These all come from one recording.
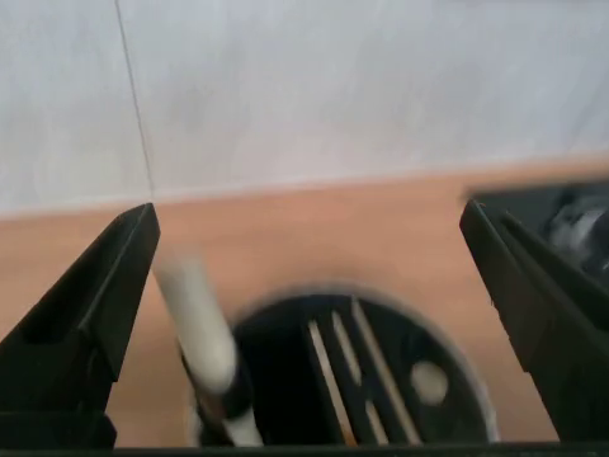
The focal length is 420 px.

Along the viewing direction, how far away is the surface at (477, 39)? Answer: 642 millimetres or so.
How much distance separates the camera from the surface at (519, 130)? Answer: Depth: 792 millimetres.
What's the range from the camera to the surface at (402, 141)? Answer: Looks like 720 millimetres.
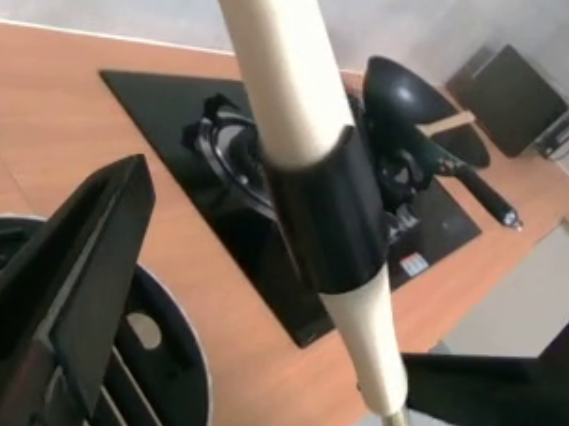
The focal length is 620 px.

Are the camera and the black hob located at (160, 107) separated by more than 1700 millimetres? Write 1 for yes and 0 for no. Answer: 0
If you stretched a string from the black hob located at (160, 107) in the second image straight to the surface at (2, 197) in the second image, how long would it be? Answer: roughly 288 millimetres
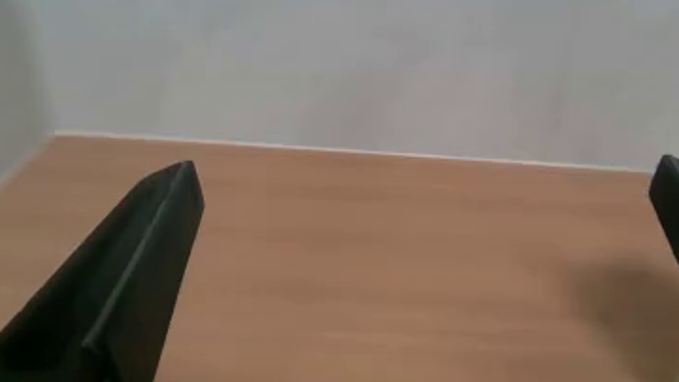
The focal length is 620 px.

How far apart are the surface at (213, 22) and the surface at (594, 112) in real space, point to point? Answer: Close to 560 millimetres.
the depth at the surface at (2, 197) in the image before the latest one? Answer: The camera is 535 millimetres from the surface at (2, 197) in the image before the latest one.
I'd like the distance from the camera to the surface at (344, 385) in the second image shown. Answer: Close to 678 millimetres.
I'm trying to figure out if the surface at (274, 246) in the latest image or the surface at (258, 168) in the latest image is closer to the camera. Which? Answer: The surface at (274, 246) in the latest image is in front.
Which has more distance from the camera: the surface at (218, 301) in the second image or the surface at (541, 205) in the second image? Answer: The more distant is the surface at (541, 205) in the second image.
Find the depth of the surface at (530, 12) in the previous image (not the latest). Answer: 1716 millimetres or so.
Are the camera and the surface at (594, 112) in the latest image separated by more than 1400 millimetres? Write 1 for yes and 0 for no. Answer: 0
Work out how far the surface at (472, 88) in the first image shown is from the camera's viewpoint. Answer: The camera is 695 millimetres from the surface at (472, 88) in the first image shown.
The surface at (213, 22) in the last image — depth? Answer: Depth: 864 millimetres.
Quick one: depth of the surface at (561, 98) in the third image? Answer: It's roughly 873 millimetres from the lens.
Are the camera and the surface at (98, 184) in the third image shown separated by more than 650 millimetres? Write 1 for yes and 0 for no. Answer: 1
